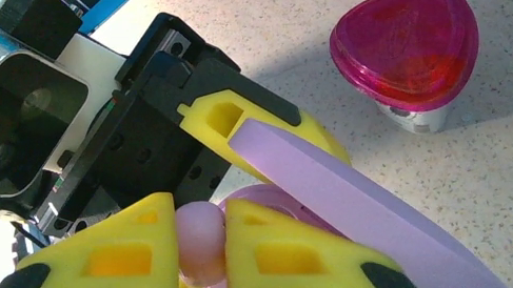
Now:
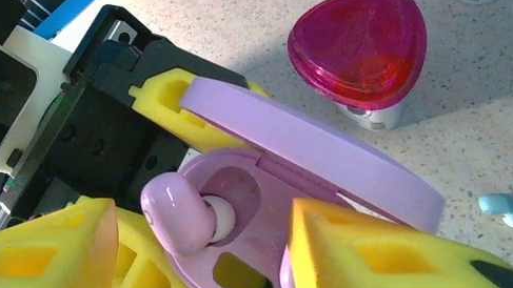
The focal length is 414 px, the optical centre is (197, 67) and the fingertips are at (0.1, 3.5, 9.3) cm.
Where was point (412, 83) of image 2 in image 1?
[461, 85]
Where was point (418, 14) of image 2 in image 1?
[470, 13]
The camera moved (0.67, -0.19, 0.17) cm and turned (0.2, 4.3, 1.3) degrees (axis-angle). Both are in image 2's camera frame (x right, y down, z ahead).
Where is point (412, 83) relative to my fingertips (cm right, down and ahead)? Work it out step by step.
In image 1: (461, 85)
Lens distortion: small
With the camera's turn undone = (461, 85) rotated by (-0.2, -4.3, -1.3) degrees = (420, 80)
Shift in x = 420 - 412 = 8 px, too small to triangulate
Estimated depth ≈ 27.2 cm
Right of the camera ≈ 14.3 cm
Down from the camera ≈ 1.1 cm
Offset = (right, down, depth) - fingertips = (14.3, 1.1, 27.2) - (0.1, 3.5, 9.3) = (14.2, -2.4, 17.9) cm
Between the fingers? no
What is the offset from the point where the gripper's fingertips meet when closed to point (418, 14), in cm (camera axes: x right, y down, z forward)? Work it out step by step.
In image 1: (470, 13)
Lens distortion: small
With the camera's turn undone = (470, 13) rotated by (-0.2, -4.3, -1.3) degrees = (426, 11)
Shift in x = 426 - 418 = 8 px, too small to triangulate
Estimated depth ≈ 28.9 cm
Right of the camera ≈ 15.6 cm
Down from the camera ≈ -3.8 cm
Offset = (right, down, depth) - fingertips = (15.6, -3.8, 28.9) - (0.1, 3.5, 9.3) = (15.5, -7.3, 19.6) cm
Between the fingers? no
